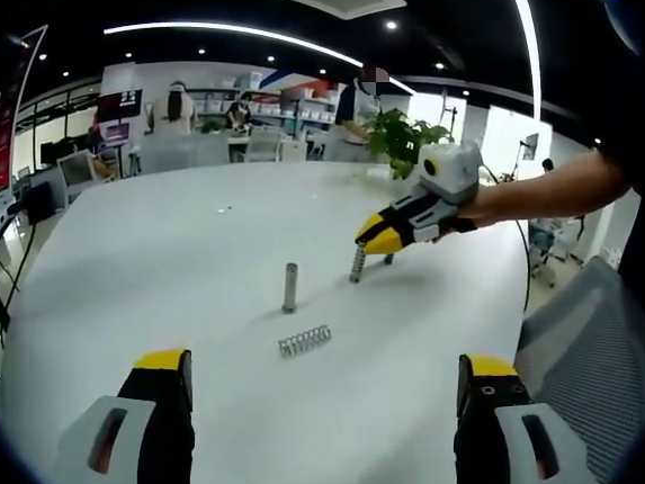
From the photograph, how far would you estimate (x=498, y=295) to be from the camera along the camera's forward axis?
0.314 meters

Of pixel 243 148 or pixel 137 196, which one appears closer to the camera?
pixel 137 196

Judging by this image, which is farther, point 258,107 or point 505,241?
point 258,107

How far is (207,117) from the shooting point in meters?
3.995

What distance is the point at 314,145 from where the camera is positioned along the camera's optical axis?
449.3 cm

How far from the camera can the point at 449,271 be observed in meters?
0.370

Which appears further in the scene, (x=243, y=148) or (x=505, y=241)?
(x=243, y=148)

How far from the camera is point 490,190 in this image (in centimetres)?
26.0

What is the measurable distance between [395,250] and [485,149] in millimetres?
5429

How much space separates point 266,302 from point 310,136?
16.227ft

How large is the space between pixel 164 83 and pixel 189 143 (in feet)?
13.831

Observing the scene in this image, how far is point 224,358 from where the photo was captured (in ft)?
0.600

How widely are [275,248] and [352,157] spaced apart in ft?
4.309

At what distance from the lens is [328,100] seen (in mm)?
4956

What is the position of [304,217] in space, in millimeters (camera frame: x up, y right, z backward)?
(52, -39, -509)

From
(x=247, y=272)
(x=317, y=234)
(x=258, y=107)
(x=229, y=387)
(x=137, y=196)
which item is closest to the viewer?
(x=229, y=387)

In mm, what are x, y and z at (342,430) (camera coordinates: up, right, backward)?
(-140, 13, -136)

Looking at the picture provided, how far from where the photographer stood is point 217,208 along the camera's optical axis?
19.97 inches

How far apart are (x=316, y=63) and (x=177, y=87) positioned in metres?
4.017

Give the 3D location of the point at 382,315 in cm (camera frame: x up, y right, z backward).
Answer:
(-8.6, 6.9, -26.1)

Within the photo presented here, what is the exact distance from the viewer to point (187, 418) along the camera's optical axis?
0.058 m

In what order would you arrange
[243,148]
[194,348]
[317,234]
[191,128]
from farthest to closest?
[243,148] > [191,128] > [317,234] > [194,348]

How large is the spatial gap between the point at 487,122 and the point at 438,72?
1.524 m
